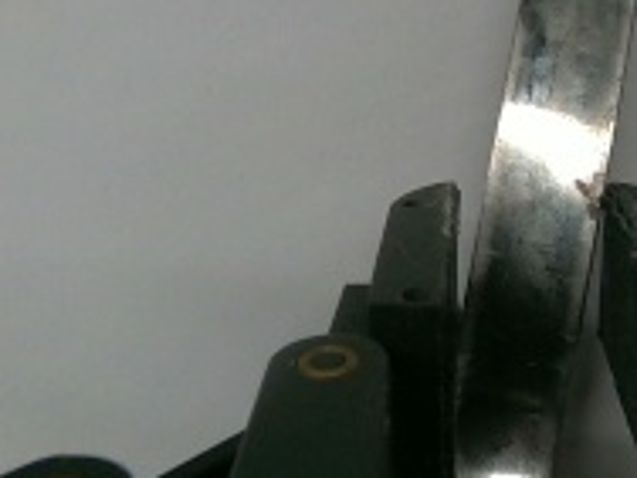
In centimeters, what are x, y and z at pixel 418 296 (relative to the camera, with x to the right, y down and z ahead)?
(1.0, 0.6, 7.6)

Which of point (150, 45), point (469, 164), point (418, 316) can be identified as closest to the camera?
point (418, 316)

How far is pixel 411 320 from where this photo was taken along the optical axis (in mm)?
74

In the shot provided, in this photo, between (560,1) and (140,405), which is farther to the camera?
(140,405)

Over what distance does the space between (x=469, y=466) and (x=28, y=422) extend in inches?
3.43

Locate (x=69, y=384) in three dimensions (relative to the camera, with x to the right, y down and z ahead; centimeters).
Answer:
(-4.2, 2.5, 14.0)

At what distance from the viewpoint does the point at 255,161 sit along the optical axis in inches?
5.17

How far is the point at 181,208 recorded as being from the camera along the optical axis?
13.6 cm

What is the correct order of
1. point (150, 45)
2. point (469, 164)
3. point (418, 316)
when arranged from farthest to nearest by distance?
1. point (150, 45)
2. point (469, 164)
3. point (418, 316)

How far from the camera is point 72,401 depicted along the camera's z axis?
5.51 inches

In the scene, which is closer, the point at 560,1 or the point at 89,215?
the point at 560,1

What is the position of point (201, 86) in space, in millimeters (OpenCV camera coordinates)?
(-20, -27, 136)

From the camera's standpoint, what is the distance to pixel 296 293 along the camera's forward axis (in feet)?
0.416

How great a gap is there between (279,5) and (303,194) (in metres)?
0.034

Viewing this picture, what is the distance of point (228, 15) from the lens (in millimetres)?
136

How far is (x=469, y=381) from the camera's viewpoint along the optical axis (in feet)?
0.289

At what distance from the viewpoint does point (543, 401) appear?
0.281 feet

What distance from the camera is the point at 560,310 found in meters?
0.086

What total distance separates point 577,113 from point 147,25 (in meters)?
0.086

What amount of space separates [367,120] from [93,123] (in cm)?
5.2

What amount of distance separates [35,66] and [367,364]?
10.6 cm

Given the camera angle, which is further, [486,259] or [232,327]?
[232,327]

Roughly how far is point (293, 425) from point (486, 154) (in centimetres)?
6.8
